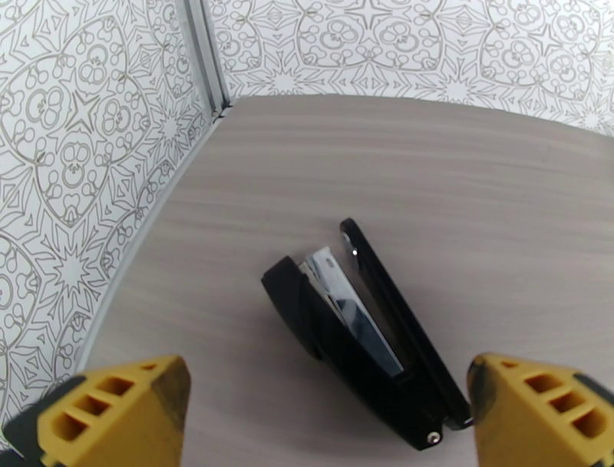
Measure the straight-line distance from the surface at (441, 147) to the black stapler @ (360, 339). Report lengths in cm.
22.6
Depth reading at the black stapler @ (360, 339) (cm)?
16.6
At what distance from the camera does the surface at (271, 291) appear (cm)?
18.9
